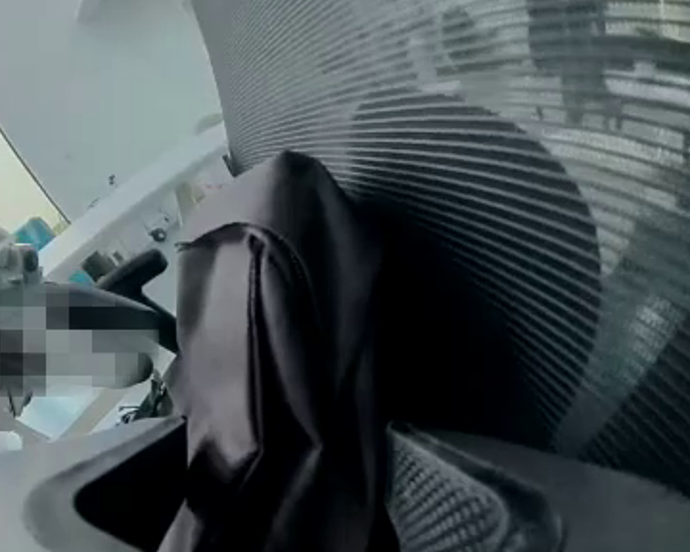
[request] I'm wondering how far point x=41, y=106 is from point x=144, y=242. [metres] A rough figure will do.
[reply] 1.7
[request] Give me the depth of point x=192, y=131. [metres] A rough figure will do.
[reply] 2.8
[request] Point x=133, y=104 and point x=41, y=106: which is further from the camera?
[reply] point x=133, y=104
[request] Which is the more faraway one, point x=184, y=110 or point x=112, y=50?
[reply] point x=184, y=110
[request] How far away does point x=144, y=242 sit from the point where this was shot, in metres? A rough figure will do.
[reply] 2.5
